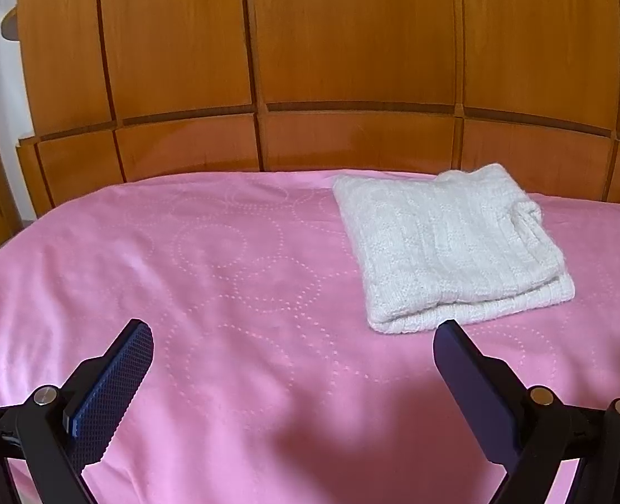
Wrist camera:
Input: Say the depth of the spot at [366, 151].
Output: The camera is 62.1 centimetres from the spot at [366, 151].
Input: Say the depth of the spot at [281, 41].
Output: The camera is 53.4 centimetres from the spot at [281, 41].
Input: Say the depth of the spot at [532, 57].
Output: The camera is 46.3 centimetres from the spot at [532, 57].
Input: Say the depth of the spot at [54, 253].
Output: The camera is 38.9 centimetres from the spot at [54, 253].
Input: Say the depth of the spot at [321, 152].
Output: The camera is 63.7 centimetres from the spot at [321, 152].
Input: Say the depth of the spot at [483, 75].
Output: The camera is 50.6 centimetres from the spot at [483, 75].
